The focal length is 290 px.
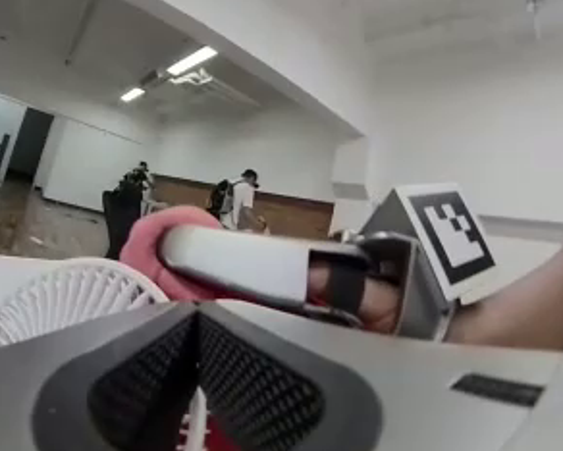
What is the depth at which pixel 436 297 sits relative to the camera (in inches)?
5.93

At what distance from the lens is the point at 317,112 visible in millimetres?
2601

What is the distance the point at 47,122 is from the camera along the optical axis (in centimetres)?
429.6

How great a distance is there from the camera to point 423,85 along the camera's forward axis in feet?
8.985

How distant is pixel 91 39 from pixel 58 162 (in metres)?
2.470

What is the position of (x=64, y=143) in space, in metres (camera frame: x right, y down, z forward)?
(-4.049, -1.423, 4.286)

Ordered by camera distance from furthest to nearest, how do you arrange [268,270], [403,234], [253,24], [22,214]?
[22,214], [253,24], [403,234], [268,270]

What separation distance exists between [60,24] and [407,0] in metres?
4.968

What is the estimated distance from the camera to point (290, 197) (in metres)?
3.885

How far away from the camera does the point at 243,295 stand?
0.146 metres

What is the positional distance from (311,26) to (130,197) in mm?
2103

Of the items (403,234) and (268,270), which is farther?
(403,234)

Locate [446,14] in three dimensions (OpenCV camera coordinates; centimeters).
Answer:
(167.6, -179.1, 221.8)

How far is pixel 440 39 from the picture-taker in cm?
250.3

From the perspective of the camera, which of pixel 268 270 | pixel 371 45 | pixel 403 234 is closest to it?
pixel 268 270

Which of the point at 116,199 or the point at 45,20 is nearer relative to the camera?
the point at 116,199

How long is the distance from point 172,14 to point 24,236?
3.127 m

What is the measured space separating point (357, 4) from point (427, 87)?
1070 millimetres

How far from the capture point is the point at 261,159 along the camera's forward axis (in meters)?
4.261

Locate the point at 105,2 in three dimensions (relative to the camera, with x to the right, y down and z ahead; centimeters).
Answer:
(-219.1, -292.0, 257.5)

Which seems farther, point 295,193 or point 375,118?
point 295,193

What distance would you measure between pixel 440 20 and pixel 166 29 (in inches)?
133.51

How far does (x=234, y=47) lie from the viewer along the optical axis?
5.481 feet
